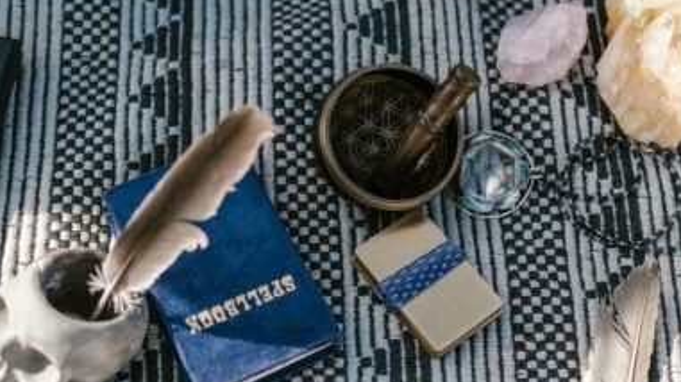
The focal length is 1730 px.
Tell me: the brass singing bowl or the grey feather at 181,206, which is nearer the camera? The grey feather.
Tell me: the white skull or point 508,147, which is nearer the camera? The white skull.
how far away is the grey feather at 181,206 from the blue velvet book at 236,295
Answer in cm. 13.1 cm.
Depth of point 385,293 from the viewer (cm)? 95.4 cm.
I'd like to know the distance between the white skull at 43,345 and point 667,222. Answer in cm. 37.1 cm.
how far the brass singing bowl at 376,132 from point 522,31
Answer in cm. 11.6 cm.
